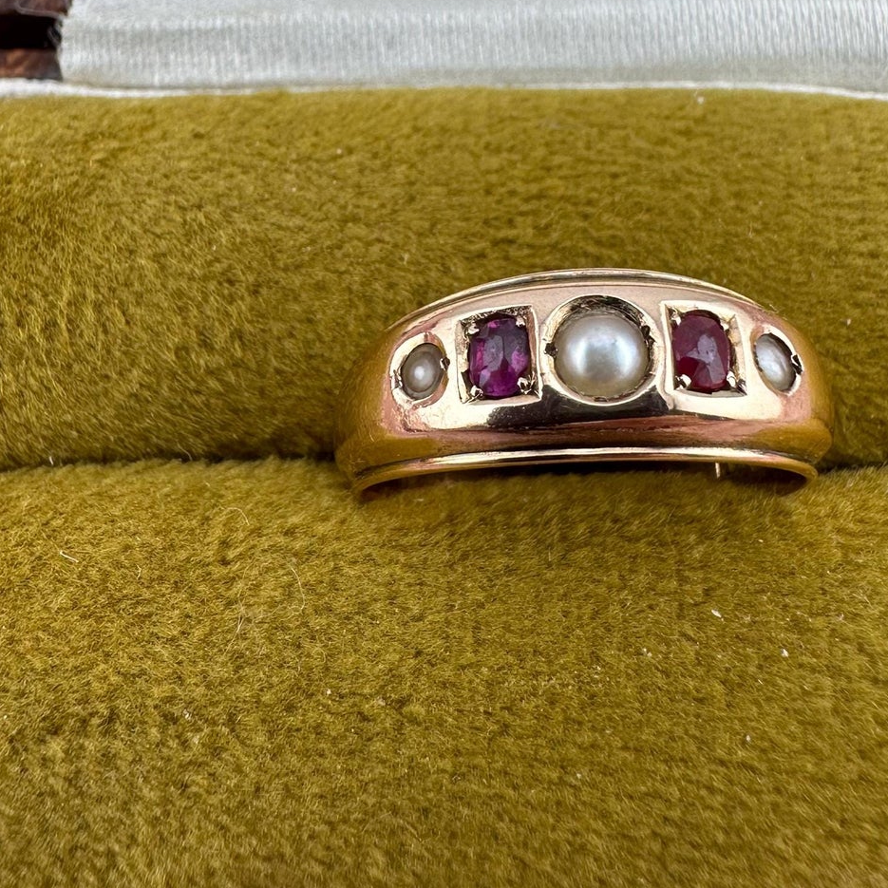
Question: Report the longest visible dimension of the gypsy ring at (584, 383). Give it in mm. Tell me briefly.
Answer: The span of the gypsy ring at (584, 383) along its longest direction is 20 mm.

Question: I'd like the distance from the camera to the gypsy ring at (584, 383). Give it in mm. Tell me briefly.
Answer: The camera sees the gypsy ring at (584, 383) at a depth of 70 mm.

